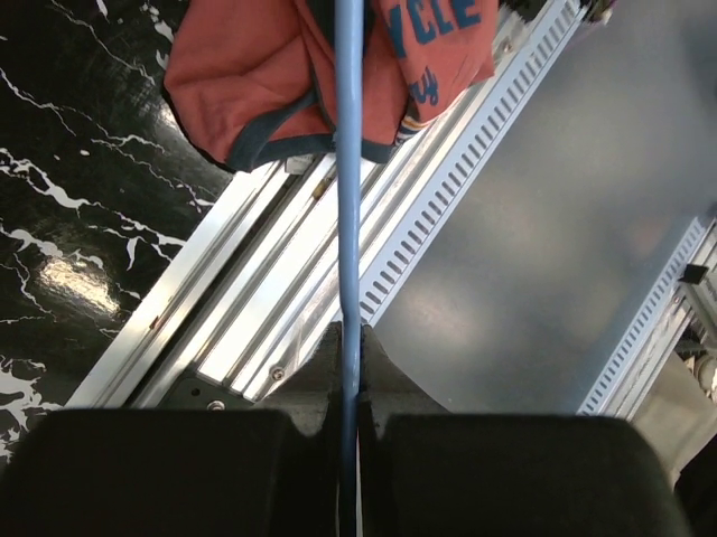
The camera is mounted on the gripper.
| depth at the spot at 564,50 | 428 mm |
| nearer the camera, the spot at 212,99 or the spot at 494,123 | the spot at 212,99 |
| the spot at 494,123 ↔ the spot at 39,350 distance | 405 mm |
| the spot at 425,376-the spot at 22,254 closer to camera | the spot at 22,254 |
